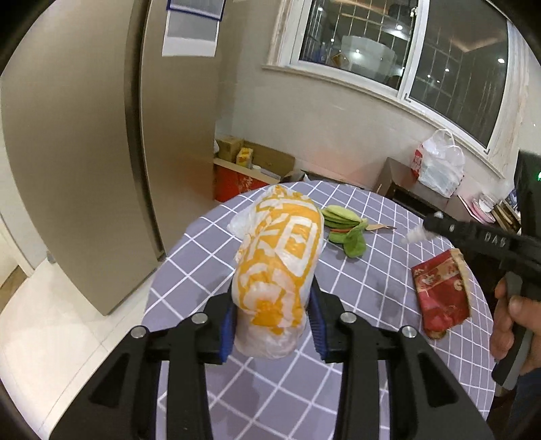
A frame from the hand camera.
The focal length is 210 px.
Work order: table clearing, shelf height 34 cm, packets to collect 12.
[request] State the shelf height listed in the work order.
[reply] The shelf height listed is 34 cm.
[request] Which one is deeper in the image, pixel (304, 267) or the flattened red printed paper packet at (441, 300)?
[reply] The flattened red printed paper packet at (441, 300) lies farther out.
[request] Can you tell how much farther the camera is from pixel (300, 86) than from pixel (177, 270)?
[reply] By about 783mm.
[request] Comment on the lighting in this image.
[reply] The room is evenly lit and bright enough to see the objects clearly.
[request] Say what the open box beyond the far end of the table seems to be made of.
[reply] Cardboard
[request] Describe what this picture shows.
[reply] A black gripper is positioned around a crinkled yellow-orange and white packet above a grey table with a white grid pattern, with a red packet and a green leafy-looking item also on the table and a hand at the right edge.
